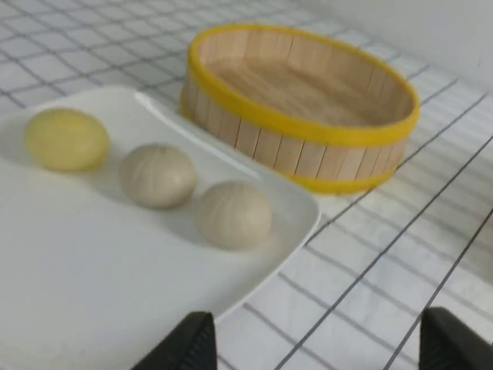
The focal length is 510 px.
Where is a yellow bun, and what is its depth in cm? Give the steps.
Position in the image: (66, 137)
Opposite edges: (67, 108), (67, 171)
Size in the image = 171 - 108 = 63 px
Physical size ≈ 4.5 cm
Distance from the camera = focal length · physical size / size in the image = 510 · 4.5 / 63 = 36.4 cm
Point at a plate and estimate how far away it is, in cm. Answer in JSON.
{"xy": [66, 272], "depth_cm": 30.6}
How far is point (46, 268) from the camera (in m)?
0.305
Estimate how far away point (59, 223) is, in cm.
33.5
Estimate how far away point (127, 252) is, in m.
0.329
